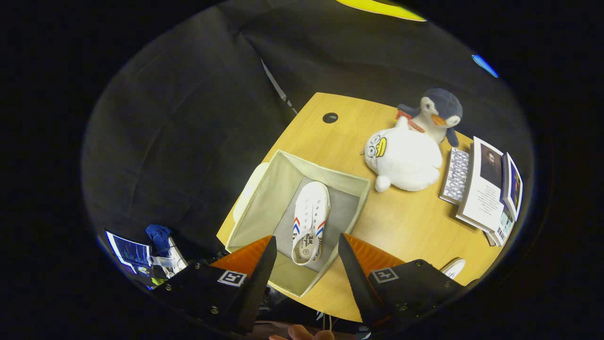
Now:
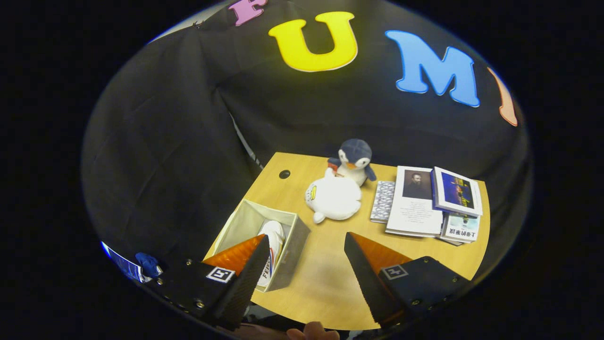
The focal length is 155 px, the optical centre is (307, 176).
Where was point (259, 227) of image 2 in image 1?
[294, 192]
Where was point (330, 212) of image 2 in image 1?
[400, 179]
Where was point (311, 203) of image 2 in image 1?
[375, 161]
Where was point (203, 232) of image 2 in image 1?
[223, 188]
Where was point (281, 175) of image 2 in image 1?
[325, 119]
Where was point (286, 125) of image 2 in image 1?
[334, 61]
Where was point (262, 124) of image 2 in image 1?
[300, 60]
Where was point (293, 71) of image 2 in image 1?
[347, 8]
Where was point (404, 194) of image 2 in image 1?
[481, 174]
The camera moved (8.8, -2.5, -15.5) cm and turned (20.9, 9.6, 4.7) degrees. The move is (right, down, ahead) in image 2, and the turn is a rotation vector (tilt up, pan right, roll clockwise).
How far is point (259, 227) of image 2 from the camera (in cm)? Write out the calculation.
In image 1: (294, 192)
Lens distortion: too large to triangulate
Depth ≈ 52.4 cm
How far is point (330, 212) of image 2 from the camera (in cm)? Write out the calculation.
In image 1: (400, 179)
Lens distortion: too large to triangulate
Depth ≈ 45.4 cm
